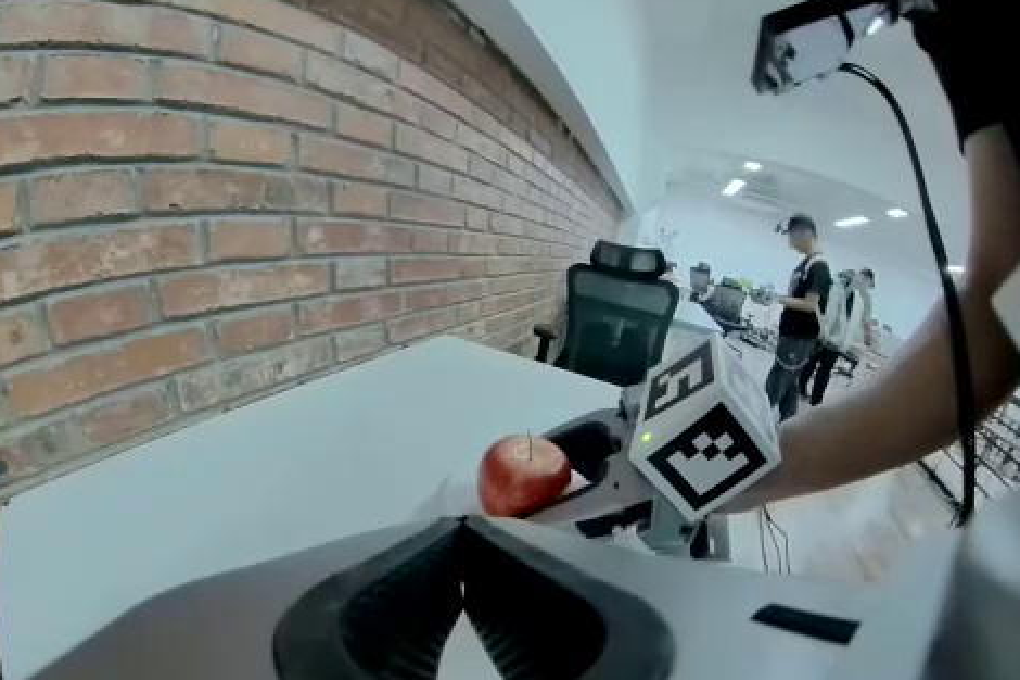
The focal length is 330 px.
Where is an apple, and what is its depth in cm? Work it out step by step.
Position in the image: (524, 472)
Opposite edges: (478, 476), (571, 476)
Apparent span = 571 − 478 = 93 px
True span ≈ 7.3 cm
Distance = focal length × true span / apparent span = 330 × 7.3 / 93 = 25.9 cm
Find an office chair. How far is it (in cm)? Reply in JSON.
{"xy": [621, 316], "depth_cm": 138.7}
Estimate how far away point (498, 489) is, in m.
0.24
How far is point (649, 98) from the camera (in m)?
2.13
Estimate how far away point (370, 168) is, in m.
0.46
